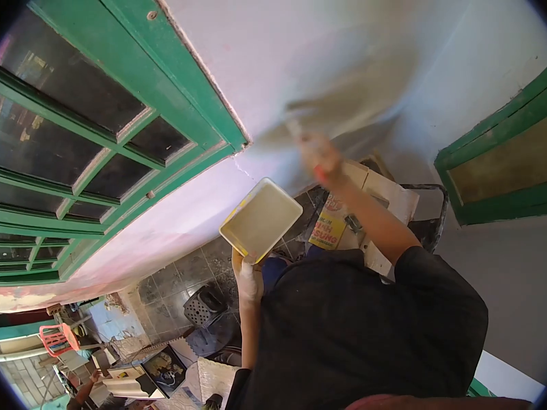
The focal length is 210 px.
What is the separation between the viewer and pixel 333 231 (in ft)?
2.286

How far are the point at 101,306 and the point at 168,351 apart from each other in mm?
1492

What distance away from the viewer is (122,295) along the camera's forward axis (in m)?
1.606

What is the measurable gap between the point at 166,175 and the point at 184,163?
0.059 m

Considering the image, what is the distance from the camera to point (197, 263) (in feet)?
5.043

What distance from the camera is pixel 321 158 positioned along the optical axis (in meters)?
0.420

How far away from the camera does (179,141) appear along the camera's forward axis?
0.423 meters

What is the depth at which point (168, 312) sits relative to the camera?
1503 mm

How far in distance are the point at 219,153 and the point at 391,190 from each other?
0.606m

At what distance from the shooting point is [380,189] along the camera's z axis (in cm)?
69.7

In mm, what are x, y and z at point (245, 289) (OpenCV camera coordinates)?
(-60, 179, 422)

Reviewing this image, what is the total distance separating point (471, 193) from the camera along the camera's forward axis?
617 millimetres

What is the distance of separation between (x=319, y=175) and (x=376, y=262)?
1.440 feet

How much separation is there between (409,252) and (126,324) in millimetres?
2552

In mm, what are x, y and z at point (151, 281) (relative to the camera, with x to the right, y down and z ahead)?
(-1101, 685, 1568)

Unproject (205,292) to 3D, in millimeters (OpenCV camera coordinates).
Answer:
(-491, 624, 1361)

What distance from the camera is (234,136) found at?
0.481 metres
